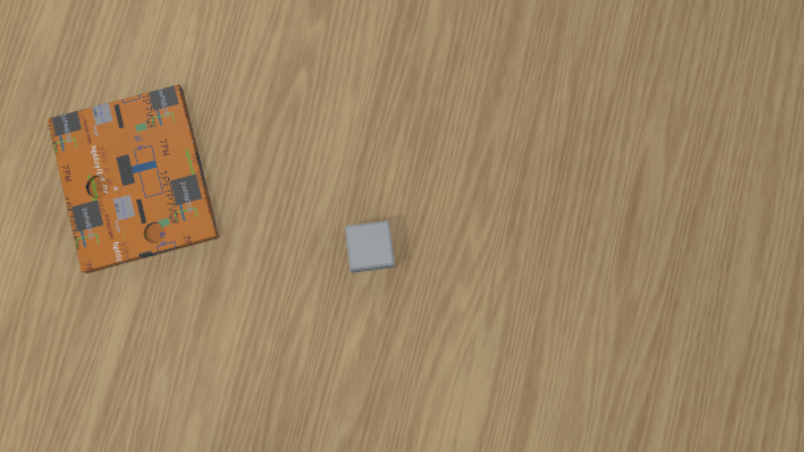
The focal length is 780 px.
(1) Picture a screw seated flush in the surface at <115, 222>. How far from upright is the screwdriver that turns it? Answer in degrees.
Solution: 0
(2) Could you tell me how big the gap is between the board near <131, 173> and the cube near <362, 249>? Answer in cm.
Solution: 8.0
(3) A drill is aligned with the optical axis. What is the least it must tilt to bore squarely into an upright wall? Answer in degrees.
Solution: 83
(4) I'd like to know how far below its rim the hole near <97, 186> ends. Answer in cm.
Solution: 0.5
